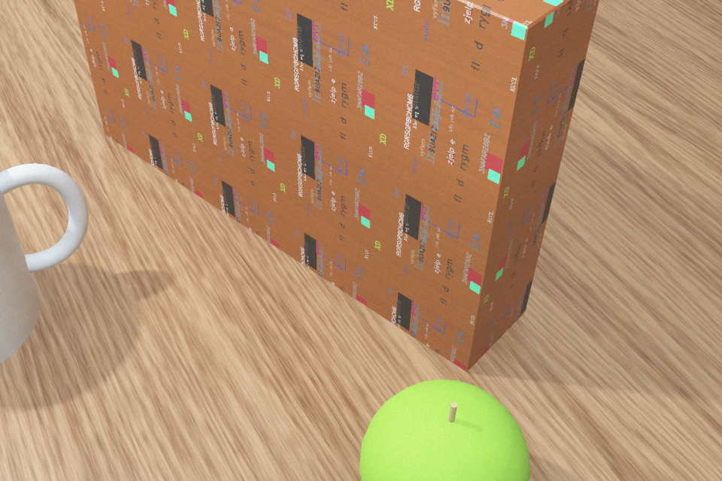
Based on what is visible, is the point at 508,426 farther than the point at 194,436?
No

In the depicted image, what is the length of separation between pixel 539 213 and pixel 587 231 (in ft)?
0.395

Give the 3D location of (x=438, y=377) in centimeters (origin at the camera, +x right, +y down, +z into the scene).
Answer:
(3.9, 6.9, 42.5)

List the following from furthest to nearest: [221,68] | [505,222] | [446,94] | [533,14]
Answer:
[221,68], [505,222], [446,94], [533,14]

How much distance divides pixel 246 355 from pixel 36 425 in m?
0.104

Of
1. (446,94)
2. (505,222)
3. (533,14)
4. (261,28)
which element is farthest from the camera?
(261,28)

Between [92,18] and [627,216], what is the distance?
1.111ft

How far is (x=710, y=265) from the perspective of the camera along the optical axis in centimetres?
48.7

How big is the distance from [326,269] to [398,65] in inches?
6.01

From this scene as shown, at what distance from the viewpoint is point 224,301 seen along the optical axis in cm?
45.8

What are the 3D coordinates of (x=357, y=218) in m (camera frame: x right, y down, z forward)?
(-0.002, -0.011, 0.419)

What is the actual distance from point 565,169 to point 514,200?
198 mm

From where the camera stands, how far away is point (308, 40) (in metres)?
0.373

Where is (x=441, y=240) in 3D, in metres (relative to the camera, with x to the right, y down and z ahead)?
(0.037, 0.000, 0.385)

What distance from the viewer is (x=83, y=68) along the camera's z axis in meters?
0.619

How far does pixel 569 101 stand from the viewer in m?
0.357

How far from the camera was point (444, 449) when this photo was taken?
0.322m

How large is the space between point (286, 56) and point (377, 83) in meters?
0.055

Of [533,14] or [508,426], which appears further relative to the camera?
[508,426]

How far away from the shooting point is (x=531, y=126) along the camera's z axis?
33.7 cm

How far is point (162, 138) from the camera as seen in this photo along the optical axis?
1.678ft

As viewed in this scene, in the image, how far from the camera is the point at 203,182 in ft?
1.659

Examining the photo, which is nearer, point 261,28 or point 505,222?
point 505,222
